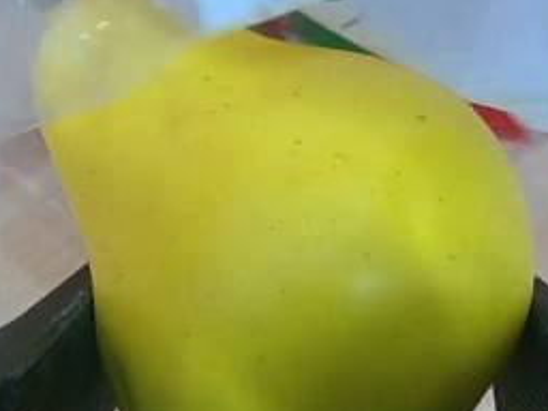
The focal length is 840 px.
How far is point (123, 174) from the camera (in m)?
0.111
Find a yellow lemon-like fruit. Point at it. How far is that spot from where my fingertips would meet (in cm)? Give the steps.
Where the fingertips would meet: at (309, 288), depth: about 14.9 cm
Yellow lemon-like fruit: at (305, 221), depth: about 9.6 cm
Ahead = object depth - fingertip depth = 9.6 - 14.9 = -5.3 cm
Right of the fingertips: about 0.0 cm
Down from the fingertips: about -1.5 cm
Distance = sqrt(ahead^2 + right^2 + down^2) = sqrt((-5.3)^2 + 0.0^2 + (-1.5)^2) = 5.5 cm
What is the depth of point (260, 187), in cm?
9.8
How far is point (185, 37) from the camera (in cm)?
11.6
